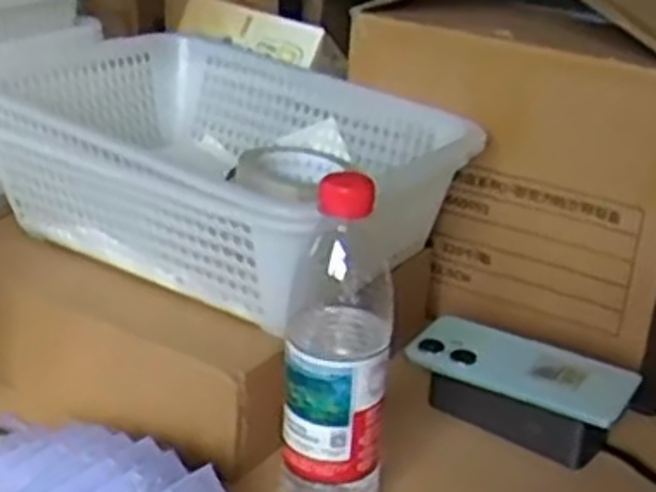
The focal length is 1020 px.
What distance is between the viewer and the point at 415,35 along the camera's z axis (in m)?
0.78

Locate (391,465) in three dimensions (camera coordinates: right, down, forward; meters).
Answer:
(0.043, 0.149, 0.687)

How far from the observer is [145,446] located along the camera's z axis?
2.043 ft

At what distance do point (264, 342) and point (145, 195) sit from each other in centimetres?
12.6

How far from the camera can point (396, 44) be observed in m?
0.80

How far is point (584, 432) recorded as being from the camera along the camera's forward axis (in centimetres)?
66.7

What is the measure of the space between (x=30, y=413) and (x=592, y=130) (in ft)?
1.48

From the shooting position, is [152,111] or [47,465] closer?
[47,465]

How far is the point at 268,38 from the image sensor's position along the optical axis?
104.8 cm

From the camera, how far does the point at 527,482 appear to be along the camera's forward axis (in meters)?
0.68

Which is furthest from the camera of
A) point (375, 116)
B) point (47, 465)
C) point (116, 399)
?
point (375, 116)

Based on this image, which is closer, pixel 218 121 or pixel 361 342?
pixel 361 342

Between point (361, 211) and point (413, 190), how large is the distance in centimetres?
19.0

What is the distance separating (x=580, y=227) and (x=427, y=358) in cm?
17.2

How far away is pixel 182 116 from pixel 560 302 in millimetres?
370

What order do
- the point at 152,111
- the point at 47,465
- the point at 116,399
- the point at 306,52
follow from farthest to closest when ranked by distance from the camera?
the point at 306,52 → the point at 152,111 → the point at 116,399 → the point at 47,465

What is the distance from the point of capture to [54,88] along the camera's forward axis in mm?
890

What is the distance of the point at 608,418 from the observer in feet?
2.17

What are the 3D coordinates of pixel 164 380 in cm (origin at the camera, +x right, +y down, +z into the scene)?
(-10.7, 8.9, 67.3)

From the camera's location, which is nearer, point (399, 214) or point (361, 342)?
point (361, 342)

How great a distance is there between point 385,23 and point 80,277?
30.4 centimetres

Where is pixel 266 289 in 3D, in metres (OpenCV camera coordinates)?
(-0.039, 0.028, 0.659)

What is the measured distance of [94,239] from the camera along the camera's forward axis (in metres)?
0.75
